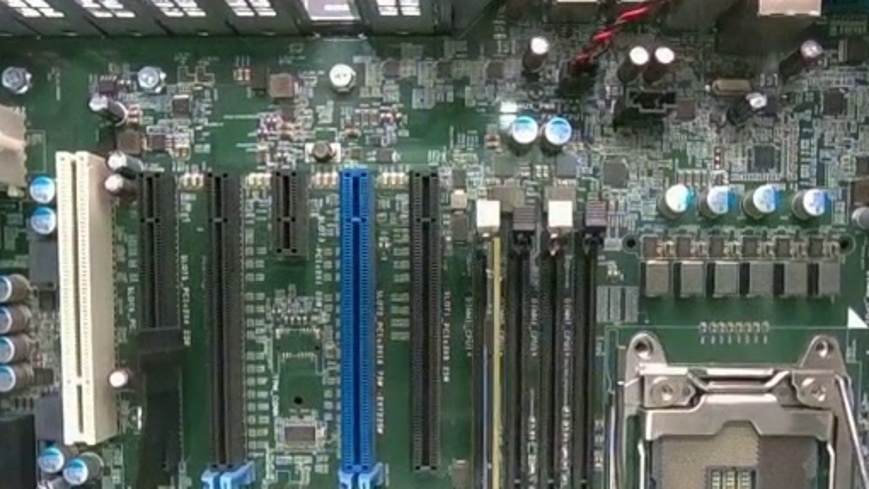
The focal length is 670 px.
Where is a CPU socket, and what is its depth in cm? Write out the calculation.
Location: (738, 448)
Opposite edges: (625, 479), (853, 483)
Size in the image = √((853 - 625)² + (483 - 479)²) = 228 px
Actual size ≈ 7.2 cm
Distance from the camera = focal length × actual size / size in the image = 670 × 7.2 / 228 = 21.2 cm
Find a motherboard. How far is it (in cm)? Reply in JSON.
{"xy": [397, 283], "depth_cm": 20.7}
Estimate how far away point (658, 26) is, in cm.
20.1
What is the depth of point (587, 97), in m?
0.204
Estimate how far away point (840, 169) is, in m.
0.204
